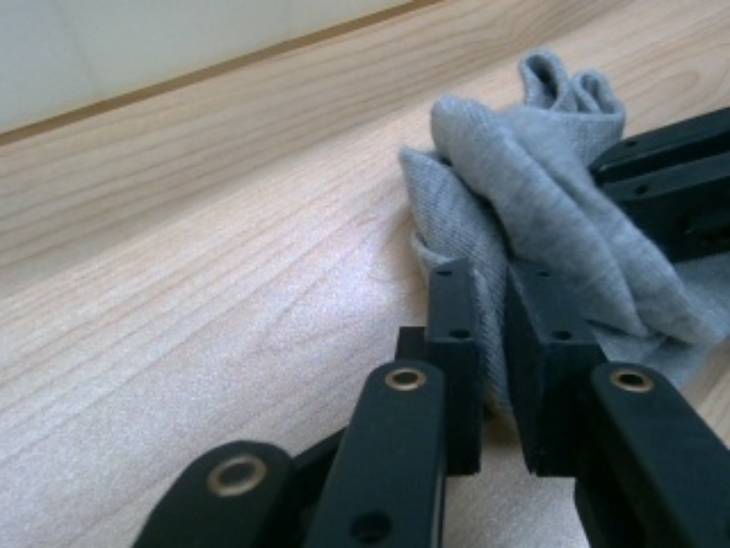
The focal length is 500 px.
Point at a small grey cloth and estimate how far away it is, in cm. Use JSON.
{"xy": [509, 199], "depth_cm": 9.3}
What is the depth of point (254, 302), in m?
0.111
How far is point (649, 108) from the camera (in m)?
0.184
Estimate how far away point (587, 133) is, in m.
0.109
